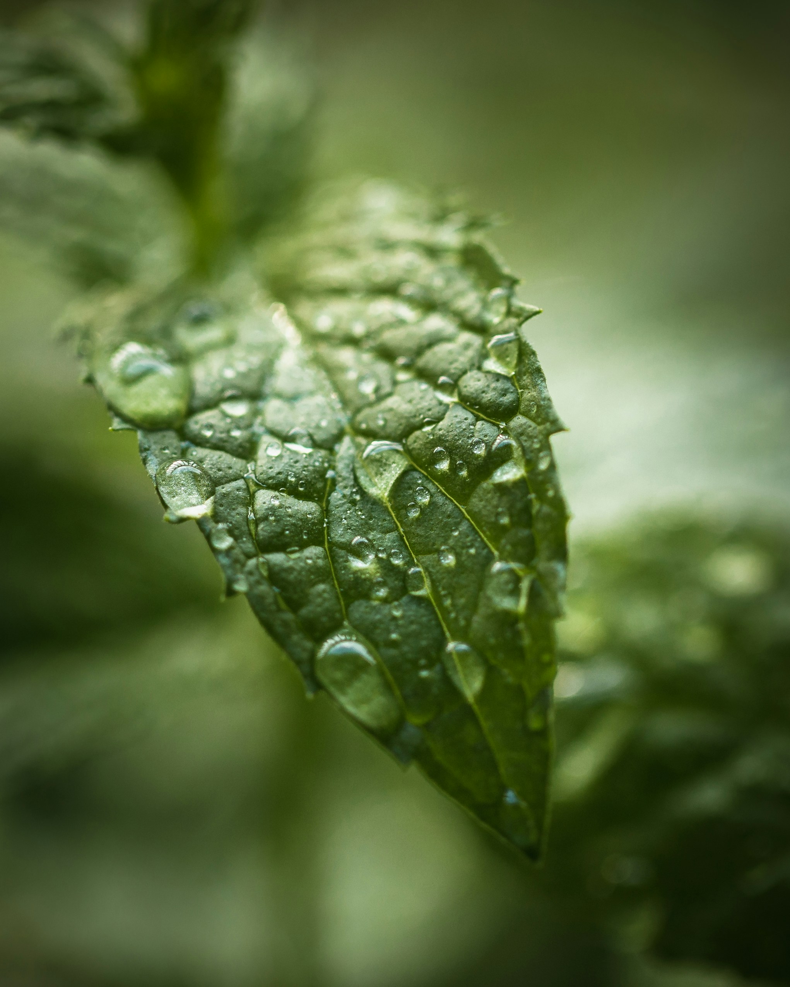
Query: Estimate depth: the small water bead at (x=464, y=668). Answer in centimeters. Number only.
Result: 7.9
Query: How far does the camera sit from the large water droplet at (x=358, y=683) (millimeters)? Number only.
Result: 78
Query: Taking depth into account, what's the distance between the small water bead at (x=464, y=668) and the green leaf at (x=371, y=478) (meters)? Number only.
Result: 0.015
